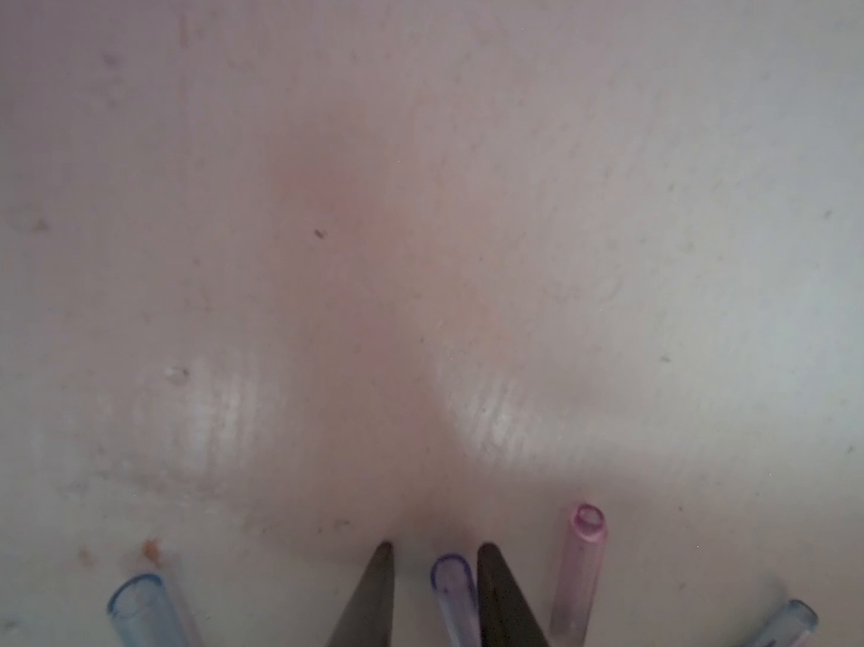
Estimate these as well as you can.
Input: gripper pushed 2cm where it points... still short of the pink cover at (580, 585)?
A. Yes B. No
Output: B.
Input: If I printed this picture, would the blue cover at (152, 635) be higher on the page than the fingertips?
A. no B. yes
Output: A.
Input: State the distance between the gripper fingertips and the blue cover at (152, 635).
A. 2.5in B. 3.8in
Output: A.
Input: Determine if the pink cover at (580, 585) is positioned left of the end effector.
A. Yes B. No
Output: B.
